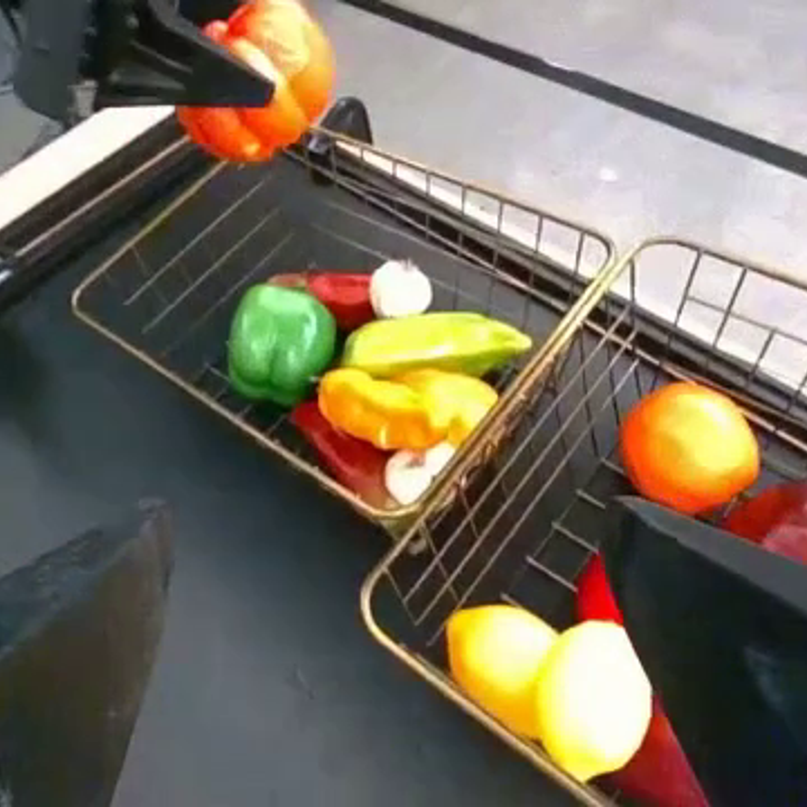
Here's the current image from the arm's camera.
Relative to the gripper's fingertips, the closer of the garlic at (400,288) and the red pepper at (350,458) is the red pepper.
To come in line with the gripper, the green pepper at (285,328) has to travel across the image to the right.
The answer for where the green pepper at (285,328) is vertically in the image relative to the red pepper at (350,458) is up.
